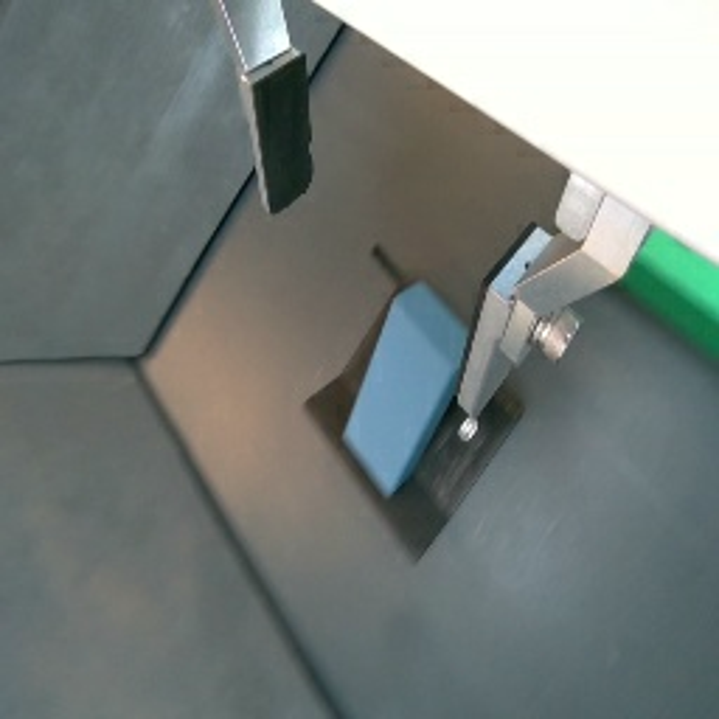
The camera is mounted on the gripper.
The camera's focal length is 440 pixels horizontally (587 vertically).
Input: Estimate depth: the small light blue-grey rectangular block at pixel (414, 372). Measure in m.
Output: 0.265 m.
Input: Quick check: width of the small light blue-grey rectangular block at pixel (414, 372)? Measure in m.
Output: 0.057 m.
